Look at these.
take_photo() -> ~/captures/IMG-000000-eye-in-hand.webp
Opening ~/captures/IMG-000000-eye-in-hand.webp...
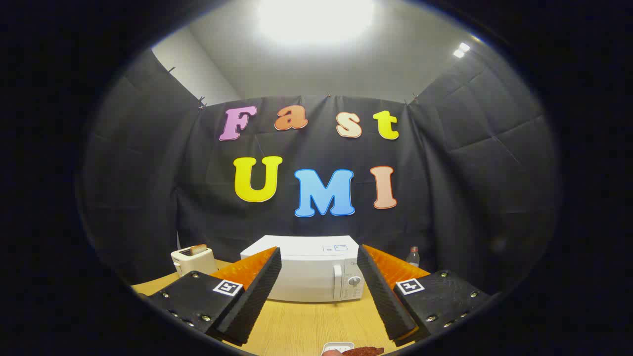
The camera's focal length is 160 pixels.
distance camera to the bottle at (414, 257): 451 millimeters
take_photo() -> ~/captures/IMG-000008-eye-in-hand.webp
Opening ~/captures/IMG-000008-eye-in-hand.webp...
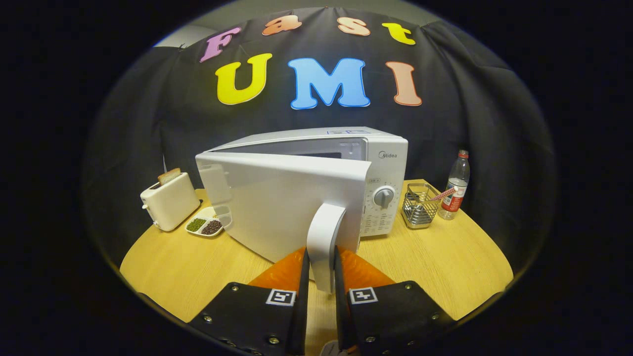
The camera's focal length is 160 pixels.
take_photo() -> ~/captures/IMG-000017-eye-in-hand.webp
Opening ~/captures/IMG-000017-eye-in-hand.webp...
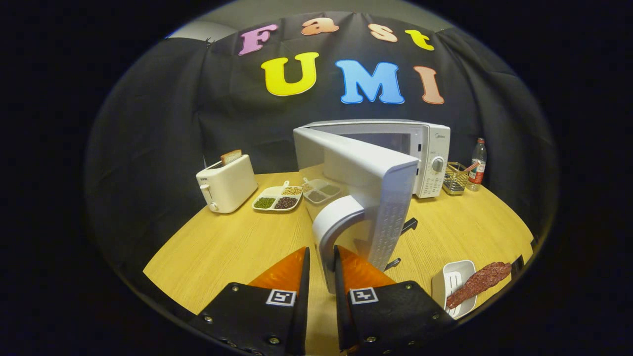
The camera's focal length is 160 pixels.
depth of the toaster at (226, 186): 422 millimeters
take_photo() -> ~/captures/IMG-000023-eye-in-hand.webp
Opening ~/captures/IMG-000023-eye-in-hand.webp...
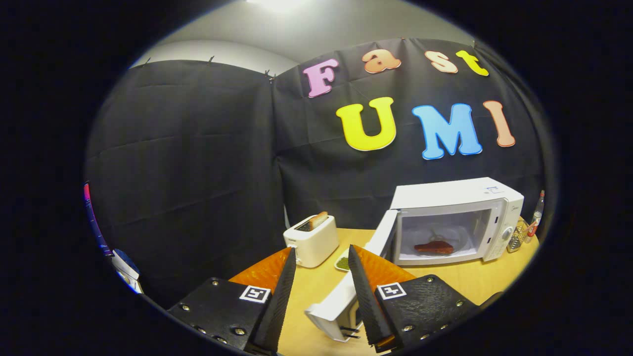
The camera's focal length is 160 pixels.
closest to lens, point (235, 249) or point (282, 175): point (235, 249)
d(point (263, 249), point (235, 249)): 177 millimeters
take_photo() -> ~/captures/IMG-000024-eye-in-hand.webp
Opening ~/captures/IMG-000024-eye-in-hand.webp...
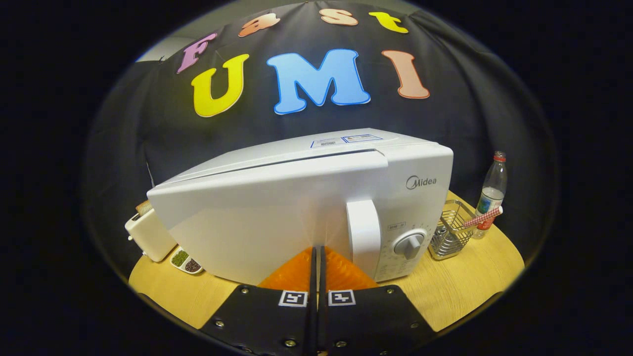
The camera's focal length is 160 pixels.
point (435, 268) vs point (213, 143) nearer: point (435, 268)
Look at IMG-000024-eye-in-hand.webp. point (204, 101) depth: 452 millimeters
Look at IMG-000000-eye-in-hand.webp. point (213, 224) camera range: 788 millimeters
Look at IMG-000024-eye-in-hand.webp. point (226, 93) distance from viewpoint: 453 millimeters
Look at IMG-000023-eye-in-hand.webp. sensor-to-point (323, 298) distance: 324 millimeters
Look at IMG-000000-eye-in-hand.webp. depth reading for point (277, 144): 951 millimeters
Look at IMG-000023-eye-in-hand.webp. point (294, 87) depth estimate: 880 millimeters
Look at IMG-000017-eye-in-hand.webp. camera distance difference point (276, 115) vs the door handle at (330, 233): 617 millimeters
